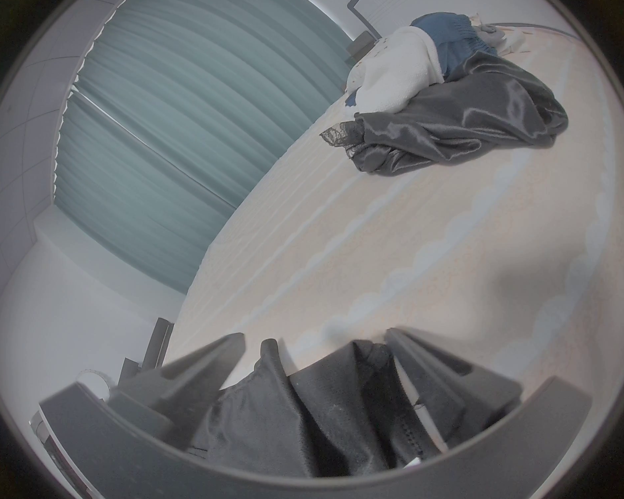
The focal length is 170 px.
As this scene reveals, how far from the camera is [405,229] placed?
0.12 metres

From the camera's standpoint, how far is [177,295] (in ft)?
6.58

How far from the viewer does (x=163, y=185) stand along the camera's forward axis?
4.099 ft

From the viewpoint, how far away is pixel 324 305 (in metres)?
0.14

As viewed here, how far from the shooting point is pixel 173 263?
5.802 ft

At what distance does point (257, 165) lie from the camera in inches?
51.57

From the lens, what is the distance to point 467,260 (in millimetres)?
80

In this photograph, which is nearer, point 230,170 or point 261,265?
point 261,265

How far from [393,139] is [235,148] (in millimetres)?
1452

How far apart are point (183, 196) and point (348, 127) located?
5.775 ft

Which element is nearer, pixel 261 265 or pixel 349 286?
pixel 349 286

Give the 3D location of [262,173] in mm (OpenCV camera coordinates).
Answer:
(-422, -642, 1357)

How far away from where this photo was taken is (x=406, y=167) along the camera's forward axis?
0.15 metres

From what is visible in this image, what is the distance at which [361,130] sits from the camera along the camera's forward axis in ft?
0.55

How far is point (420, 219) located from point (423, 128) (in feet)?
0.29

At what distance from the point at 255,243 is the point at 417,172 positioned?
1.111 feet

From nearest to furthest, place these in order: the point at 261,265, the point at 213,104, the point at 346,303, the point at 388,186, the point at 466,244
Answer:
the point at 466,244, the point at 346,303, the point at 388,186, the point at 261,265, the point at 213,104

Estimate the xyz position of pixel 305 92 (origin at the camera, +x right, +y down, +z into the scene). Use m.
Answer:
(-0.051, -1.184, 1.015)

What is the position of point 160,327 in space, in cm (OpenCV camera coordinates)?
(-185.8, 96.2, 156.8)

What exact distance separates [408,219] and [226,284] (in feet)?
1.34

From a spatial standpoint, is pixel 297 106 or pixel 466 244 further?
pixel 297 106

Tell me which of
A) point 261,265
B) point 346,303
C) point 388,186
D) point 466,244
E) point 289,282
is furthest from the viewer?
point 261,265

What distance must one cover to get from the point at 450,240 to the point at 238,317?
0.28 m
